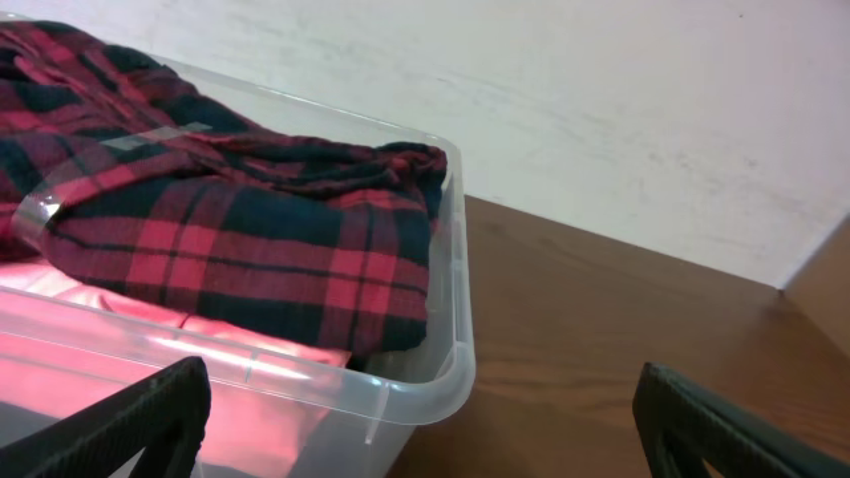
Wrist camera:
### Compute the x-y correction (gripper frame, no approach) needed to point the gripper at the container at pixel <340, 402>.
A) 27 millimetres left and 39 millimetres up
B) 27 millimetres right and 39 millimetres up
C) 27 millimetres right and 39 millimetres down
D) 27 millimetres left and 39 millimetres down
D

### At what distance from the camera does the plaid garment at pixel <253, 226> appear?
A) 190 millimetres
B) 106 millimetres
A

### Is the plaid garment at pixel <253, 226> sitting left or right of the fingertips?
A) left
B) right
A

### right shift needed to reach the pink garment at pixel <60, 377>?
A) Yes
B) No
B

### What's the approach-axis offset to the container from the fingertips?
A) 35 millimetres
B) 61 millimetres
A

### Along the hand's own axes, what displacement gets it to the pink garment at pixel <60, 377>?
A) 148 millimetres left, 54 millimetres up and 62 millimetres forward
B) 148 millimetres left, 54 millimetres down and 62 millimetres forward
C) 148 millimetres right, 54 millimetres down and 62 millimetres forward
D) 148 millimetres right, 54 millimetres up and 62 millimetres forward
B

